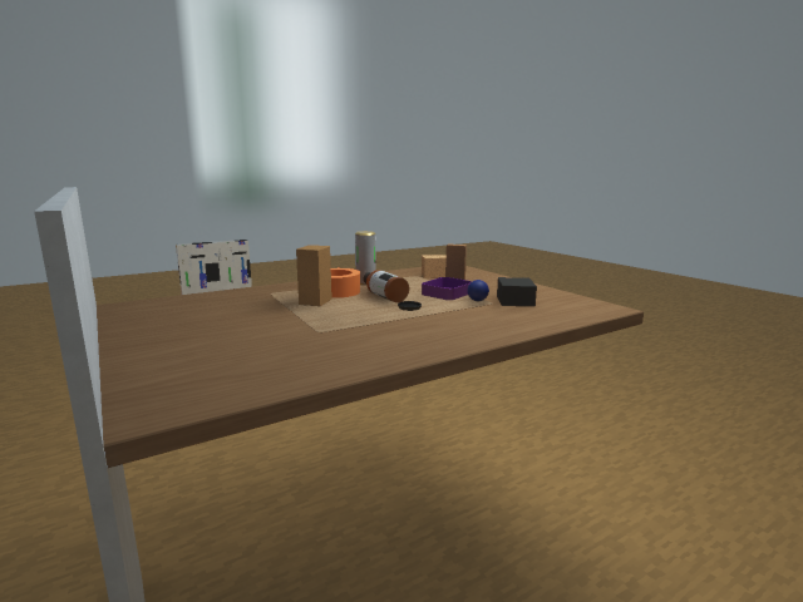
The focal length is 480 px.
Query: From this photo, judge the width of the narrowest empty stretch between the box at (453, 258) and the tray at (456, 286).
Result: approx. 1.7 cm
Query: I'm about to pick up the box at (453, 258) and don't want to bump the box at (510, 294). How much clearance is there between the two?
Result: approx. 10.8 cm
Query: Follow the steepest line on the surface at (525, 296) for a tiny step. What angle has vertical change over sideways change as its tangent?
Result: approx. 90 deg
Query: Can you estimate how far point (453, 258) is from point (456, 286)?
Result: approx. 7.1 cm
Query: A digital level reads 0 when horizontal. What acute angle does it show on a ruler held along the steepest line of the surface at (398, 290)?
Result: approx. 90 deg
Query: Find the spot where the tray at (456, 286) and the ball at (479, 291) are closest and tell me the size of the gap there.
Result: approx. 2.2 cm
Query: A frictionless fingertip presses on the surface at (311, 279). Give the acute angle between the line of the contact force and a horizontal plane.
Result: approx. 0 deg
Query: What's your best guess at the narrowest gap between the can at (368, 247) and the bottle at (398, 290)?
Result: approx. 3.8 cm
